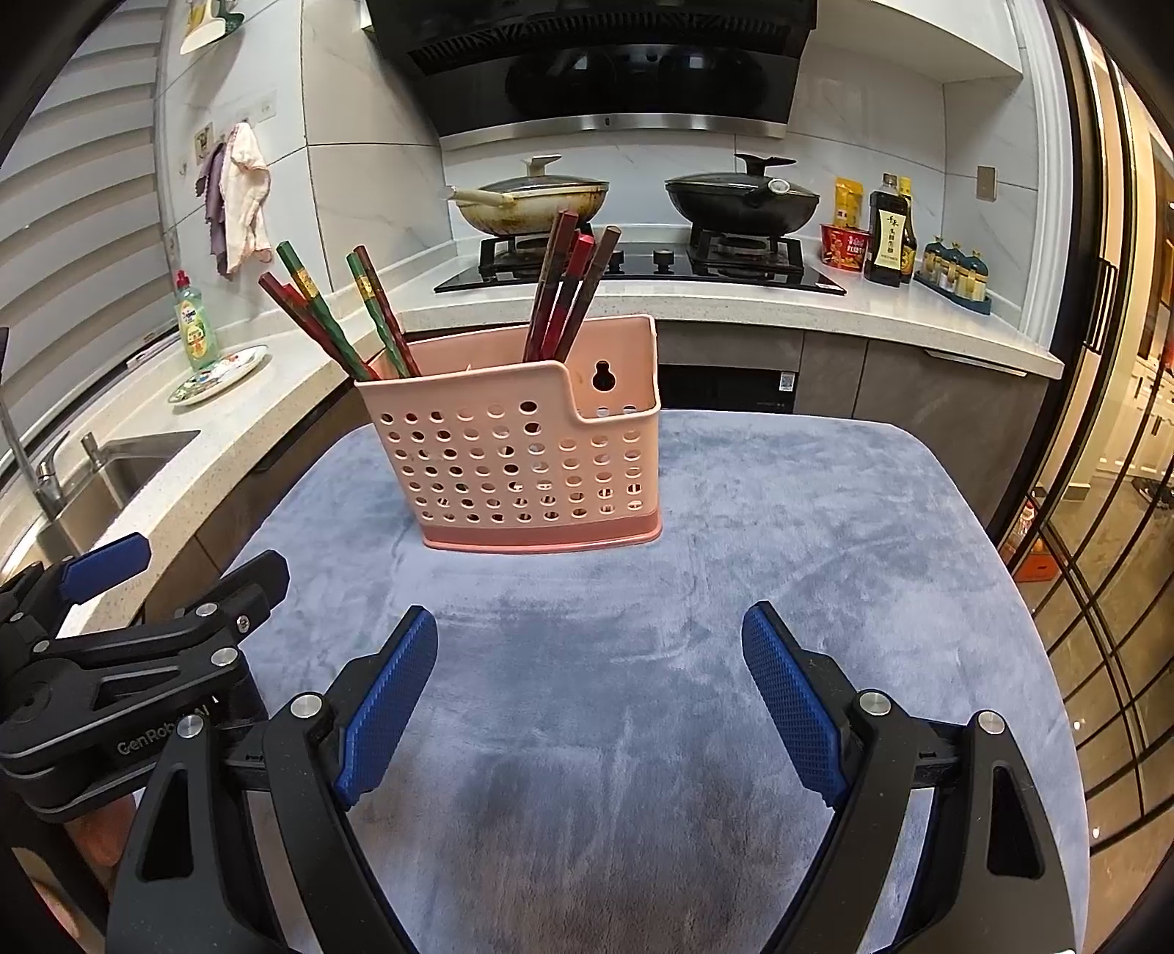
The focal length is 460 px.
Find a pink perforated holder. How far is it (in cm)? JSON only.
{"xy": [507, 455], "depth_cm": 27.4}
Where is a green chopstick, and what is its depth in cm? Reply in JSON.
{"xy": [320, 312], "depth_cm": 21.1}
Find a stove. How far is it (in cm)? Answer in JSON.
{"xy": [711, 256], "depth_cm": 81.7}
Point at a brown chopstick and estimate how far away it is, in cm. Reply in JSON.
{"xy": [609, 240], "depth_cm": 18.4}
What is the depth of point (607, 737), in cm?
21.2
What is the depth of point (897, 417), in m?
0.693
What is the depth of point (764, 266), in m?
0.761
